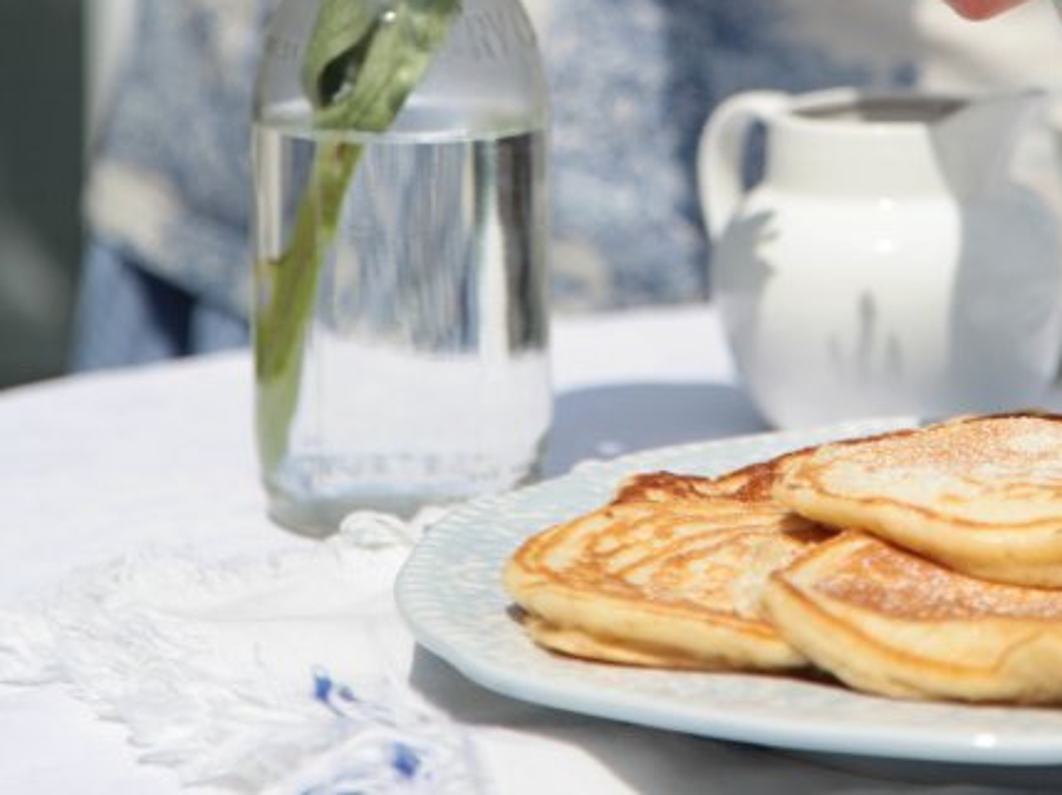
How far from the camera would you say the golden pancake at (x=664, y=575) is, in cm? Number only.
93.1

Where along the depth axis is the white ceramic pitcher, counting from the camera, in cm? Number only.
117.6

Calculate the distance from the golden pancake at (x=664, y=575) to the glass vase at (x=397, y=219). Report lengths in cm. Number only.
20.1

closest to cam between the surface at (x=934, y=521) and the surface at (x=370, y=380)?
surface at (x=934, y=521)

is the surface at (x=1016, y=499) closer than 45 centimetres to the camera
No

